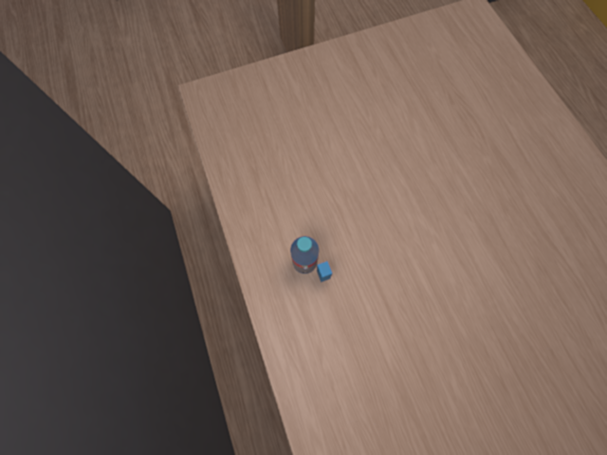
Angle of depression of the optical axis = 72°
